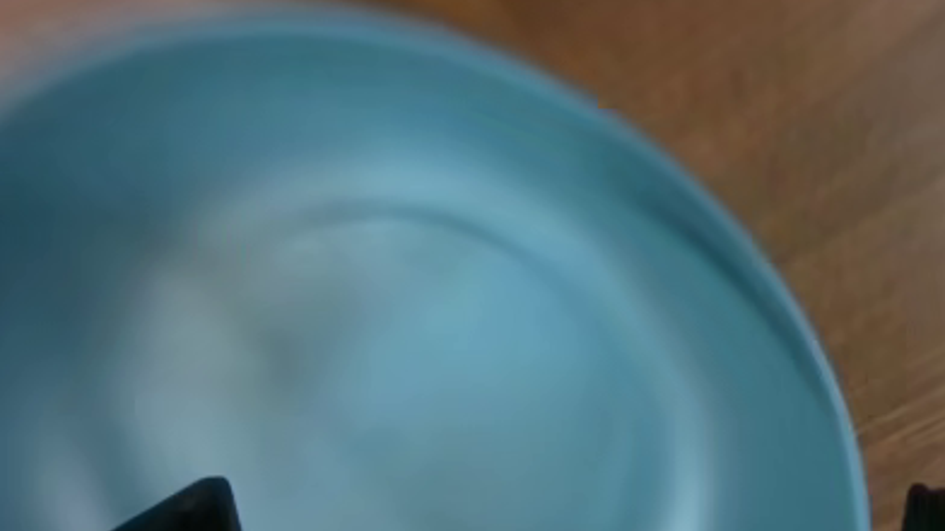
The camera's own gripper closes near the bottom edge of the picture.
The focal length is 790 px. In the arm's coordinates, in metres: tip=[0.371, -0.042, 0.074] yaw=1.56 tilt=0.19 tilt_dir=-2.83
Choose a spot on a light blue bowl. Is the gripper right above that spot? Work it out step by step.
Light blue bowl: pixel (300, 261)
Spot straight below the gripper: (613, 298)
Gap right in the picture ≈ -0.071 m
Gap up in the picture ≈ 0.006 m
Picture right, in the arm's axes = (cos(yaw), sin(yaw)) = (cos(1.56), sin(1.56)) = (0.011, 1.000)
Picture up, in the arm's axes = (-sin(yaw), cos(yaw)) = (-1.000, 0.011)
Move = gap right × picture right + gap up × picture up = -0.071 × (0.011, 1.000) + 0.006 × (-1.000, 0.011) = (-0.007, -0.071) m
Goal = tip + move = (0.371, -0.042) + (-0.007, -0.071) = (0.364, -0.113) m
Distance to move = √((-0.007)² + (-0.071)²) = 0.071 m
Lined up (within 0.02 m)? 0.071 ≥ 0.02, so no
